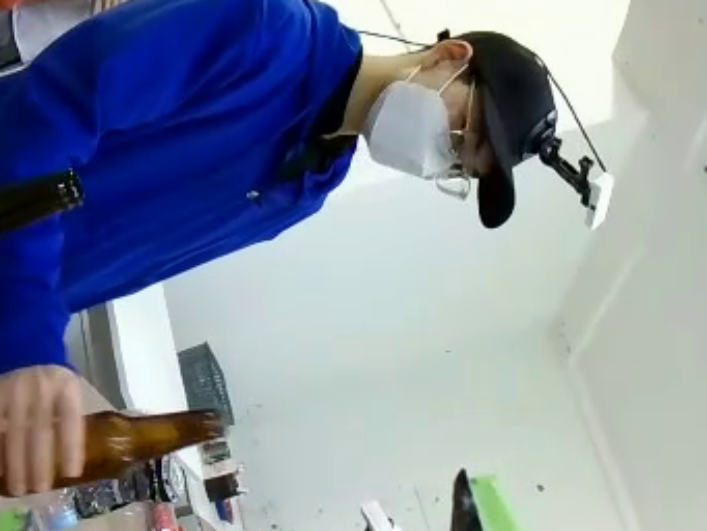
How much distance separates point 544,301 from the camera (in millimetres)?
3149

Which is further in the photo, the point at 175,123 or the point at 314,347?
the point at 314,347

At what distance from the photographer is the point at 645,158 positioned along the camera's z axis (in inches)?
92.00

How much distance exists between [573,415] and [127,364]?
7.956ft

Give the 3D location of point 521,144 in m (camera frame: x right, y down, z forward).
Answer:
(0.196, -0.140, 0.853)

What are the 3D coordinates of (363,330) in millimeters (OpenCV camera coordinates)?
(45, 267, 3104)

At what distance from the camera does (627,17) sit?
7.151 ft

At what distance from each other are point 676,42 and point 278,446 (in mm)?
2302

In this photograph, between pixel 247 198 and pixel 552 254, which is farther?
pixel 552 254

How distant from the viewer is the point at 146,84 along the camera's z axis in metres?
0.67

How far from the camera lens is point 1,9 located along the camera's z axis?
3.556ft

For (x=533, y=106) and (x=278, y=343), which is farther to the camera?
(x=278, y=343)

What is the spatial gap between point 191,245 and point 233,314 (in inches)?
78.26

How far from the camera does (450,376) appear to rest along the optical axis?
3.32 m

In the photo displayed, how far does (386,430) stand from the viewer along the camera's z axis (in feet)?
10.68

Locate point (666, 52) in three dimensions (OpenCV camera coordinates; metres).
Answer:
(0.946, -0.629, 2.065)

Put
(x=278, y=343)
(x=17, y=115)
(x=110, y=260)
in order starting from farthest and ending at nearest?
(x=278, y=343), (x=110, y=260), (x=17, y=115)

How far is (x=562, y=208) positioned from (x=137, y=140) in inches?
80.29

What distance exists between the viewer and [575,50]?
89.24 inches

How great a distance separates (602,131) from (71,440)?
2104mm

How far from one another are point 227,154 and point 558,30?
5.842ft

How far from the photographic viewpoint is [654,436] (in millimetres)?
2722

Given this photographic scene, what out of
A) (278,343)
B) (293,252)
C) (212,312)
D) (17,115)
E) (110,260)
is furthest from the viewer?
(278,343)
